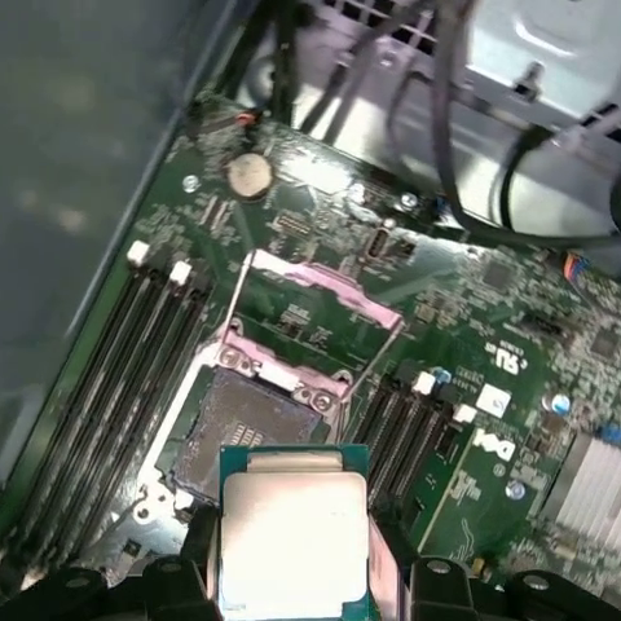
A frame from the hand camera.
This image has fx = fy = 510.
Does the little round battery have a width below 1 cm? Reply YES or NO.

NO

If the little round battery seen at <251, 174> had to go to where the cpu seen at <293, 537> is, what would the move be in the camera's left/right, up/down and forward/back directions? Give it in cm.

1.4 to the right, 13.0 down, 8.4 back

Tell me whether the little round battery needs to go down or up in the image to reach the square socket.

down

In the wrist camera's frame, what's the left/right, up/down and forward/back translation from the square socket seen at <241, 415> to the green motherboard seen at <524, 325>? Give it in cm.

13.1 to the right, 4.1 up, 0.3 forward

